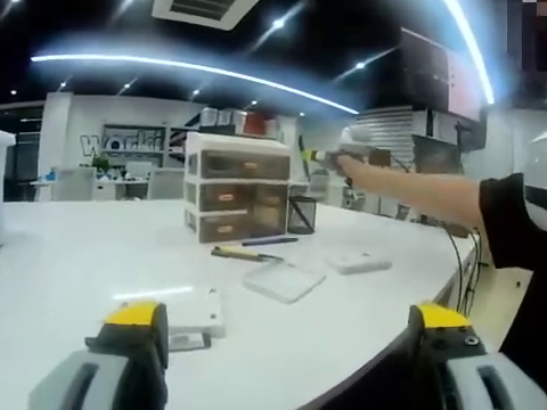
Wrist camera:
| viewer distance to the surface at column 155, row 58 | 280.0cm |
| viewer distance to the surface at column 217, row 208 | 50.8cm |
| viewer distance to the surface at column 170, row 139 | 476.4cm |
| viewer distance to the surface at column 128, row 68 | 324.5cm |
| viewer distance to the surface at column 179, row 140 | 486.9cm |
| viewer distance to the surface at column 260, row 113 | 565.4cm |
